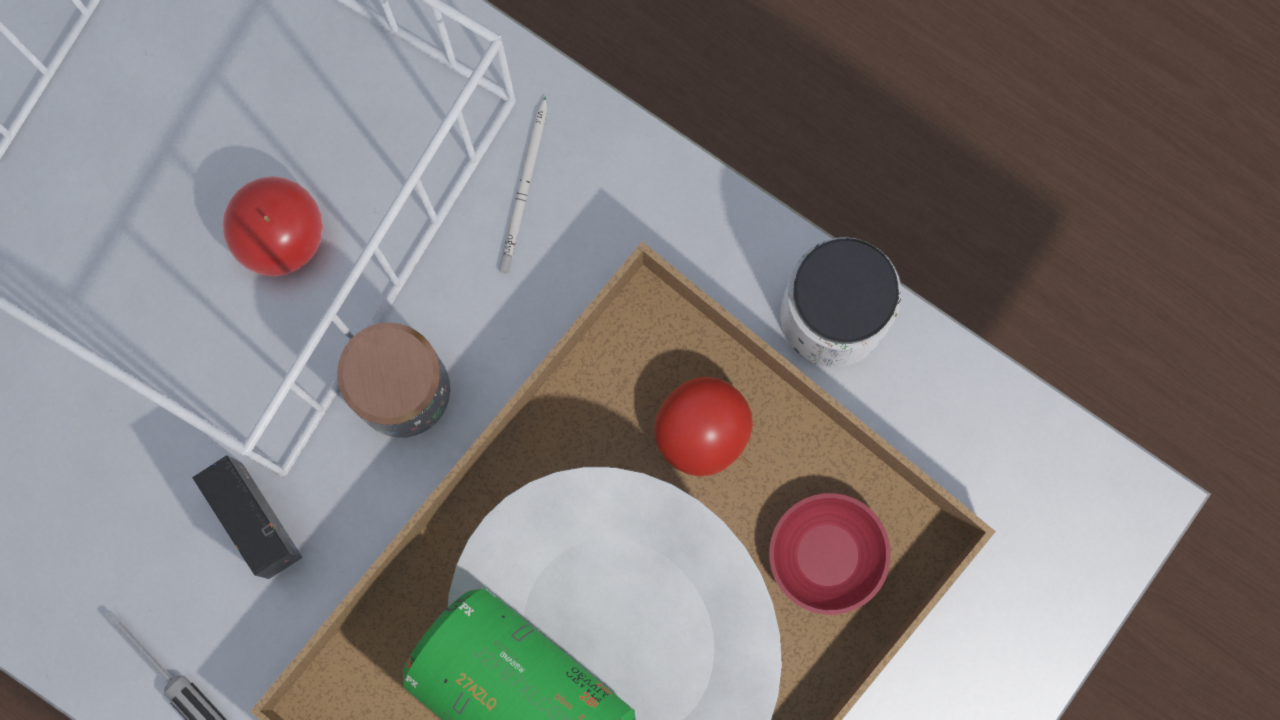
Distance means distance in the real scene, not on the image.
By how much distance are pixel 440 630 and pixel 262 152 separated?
1.229ft

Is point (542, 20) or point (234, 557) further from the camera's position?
point (542, 20)

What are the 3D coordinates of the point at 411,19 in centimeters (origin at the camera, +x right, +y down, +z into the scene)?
(-15.7, -23.4, 222.5)

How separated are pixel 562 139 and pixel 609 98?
0.141ft

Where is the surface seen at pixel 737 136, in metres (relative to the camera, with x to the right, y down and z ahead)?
(0.087, -0.199, 2.881)

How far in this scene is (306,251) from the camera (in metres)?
2.165

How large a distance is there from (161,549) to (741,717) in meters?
0.416

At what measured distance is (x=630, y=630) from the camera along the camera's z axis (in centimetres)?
210.8

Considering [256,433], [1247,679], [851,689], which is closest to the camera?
[256,433]

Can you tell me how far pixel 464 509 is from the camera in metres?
2.189

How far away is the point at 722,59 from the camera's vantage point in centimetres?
288.7

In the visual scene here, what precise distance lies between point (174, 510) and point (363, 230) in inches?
9.02

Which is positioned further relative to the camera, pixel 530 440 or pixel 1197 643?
pixel 1197 643

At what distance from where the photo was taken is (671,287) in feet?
7.221

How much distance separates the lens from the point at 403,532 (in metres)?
2.115

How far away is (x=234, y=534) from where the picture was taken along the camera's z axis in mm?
2106

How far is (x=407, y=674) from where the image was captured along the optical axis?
2.072 meters
